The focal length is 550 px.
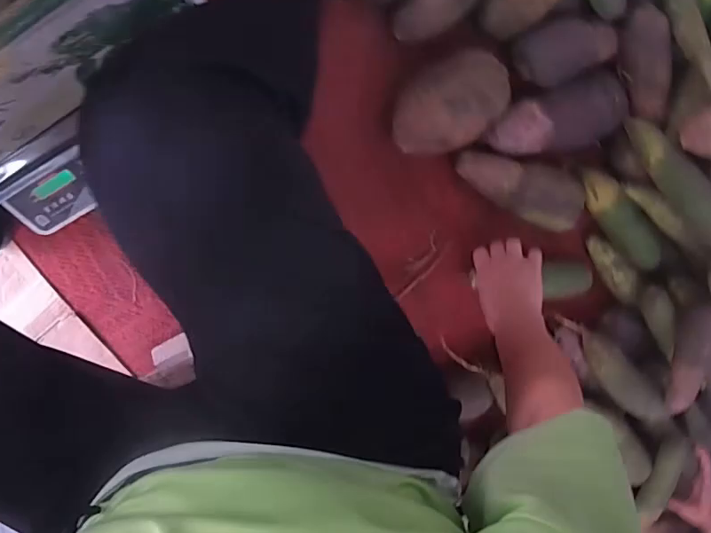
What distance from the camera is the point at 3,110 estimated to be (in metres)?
0.36

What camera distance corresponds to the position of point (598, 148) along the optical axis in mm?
694

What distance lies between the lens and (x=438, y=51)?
580 mm

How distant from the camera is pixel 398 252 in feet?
2.25

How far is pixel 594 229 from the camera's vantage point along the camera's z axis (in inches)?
27.51

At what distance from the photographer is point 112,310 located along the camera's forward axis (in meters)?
0.68

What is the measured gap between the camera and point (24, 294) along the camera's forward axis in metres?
0.66

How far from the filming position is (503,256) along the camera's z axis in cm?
63.6

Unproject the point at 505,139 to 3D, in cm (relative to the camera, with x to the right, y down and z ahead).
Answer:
(18.5, -14.7, 62.1)

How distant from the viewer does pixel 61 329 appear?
0.68m
